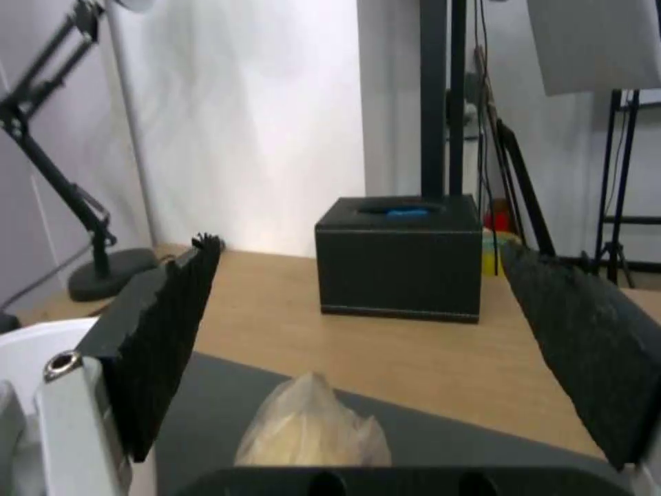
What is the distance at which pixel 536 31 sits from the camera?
1368 millimetres

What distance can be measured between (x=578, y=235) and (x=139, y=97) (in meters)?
2.601

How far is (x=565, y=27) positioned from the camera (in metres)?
1.251

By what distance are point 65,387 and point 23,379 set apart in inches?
11.91

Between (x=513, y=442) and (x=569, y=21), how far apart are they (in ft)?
4.630

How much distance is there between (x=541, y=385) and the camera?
12.62 inches

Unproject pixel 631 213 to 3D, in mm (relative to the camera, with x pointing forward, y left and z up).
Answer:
(2123, -1917, 162)

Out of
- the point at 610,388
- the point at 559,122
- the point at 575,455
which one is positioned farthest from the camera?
the point at 559,122

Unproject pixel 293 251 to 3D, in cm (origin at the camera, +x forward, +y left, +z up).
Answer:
(64.7, 7.0, -0.6)

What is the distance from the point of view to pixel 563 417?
28.9 cm

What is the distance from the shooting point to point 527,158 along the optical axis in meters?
2.275

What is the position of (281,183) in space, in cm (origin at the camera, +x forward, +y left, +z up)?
(62.1, 9.0, 8.8)

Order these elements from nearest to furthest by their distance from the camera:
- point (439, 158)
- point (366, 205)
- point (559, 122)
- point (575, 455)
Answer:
point (575, 455)
point (366, 205)
point (439, 158)
point (559, 122)

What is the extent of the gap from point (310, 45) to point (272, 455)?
0.468 metres

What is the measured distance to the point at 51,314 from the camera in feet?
1.675

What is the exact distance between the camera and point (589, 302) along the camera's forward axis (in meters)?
0.085

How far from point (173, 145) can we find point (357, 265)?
1.624 feet

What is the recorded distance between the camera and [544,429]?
0.924 feet

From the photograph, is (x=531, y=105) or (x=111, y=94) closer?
(x=111, y=94)

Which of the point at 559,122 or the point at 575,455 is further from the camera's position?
the point at 559,122

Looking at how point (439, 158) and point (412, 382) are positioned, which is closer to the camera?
point (412, 382)

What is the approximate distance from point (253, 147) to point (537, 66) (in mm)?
2216

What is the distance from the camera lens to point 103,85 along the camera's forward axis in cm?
72.4
